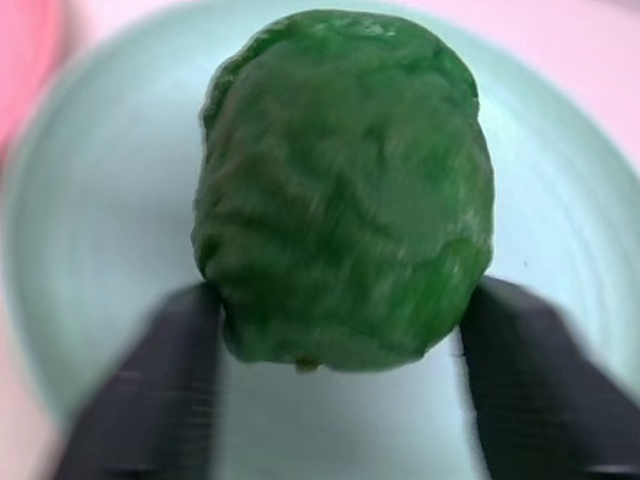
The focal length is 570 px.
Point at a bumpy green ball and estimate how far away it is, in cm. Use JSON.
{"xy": [344, 233], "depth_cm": 8.0}
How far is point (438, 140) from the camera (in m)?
0.084
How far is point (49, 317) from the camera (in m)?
0.140
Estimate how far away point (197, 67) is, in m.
0.200
